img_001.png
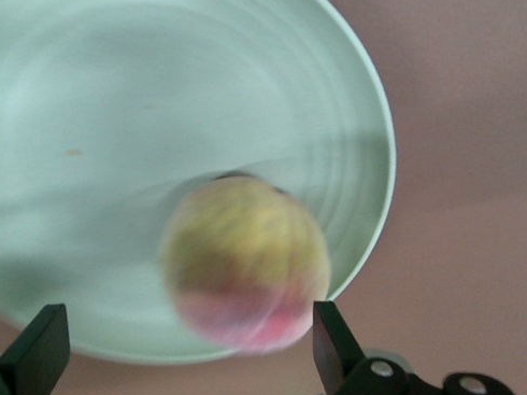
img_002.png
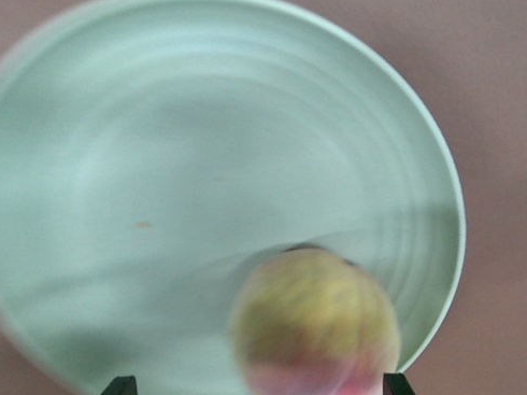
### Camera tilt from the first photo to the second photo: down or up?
Up

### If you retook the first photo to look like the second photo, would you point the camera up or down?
Up

